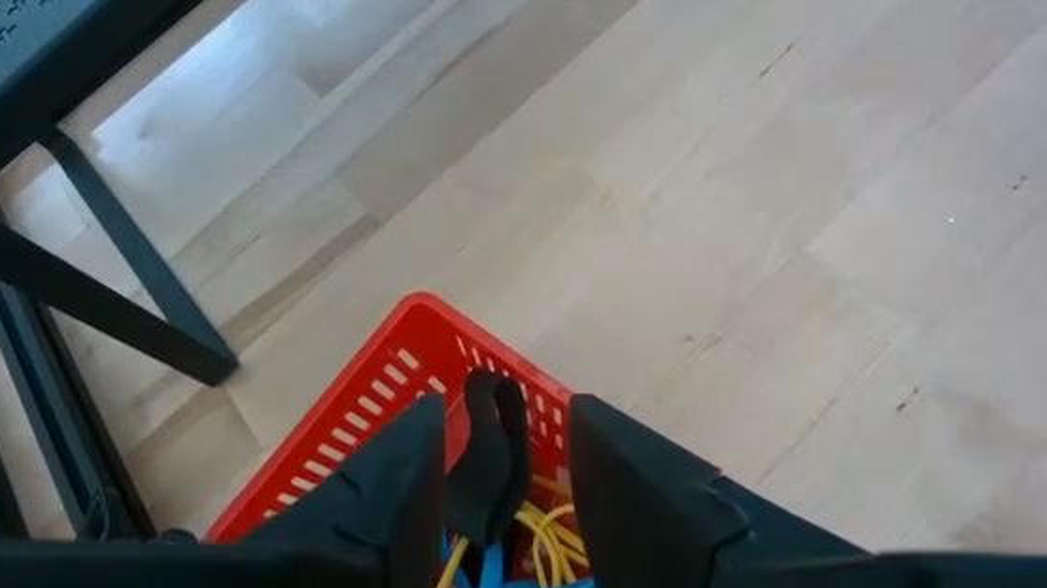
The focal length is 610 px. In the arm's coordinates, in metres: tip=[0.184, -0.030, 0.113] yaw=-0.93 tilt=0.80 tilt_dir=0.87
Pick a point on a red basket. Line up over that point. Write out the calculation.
Red basket: at (428, 346)
Where the gripper would land: (555, 503)
Error right in the picture: about -0.040 m
Error up in the picture: about 0.052 m
Picture right, in the arm's axes = (cos(yaw), sin(yaw)) = (cos(-0.93), sin(-0.93)) = (0.598, -0.802)
Picture up, in the arm's axes = (-sin(yaw), cos(yaw)) = (0.802, 0.598)
Move = error right * picture right + error up * picture up = -0.040 * (0.598, -0.802) + 0.052 * (0.802, 0.598) = (0.018, 0.063) m
Goal = tip + move = (0.184, -0.030) + (0.018, 0.063) = (0.202, 0.033) m
Distance to move = sqrt(0.018^2 + 0.063^2) = 0.066 m
Lined up already (within 0.02 m)? 0.066 >= 0.02, so no
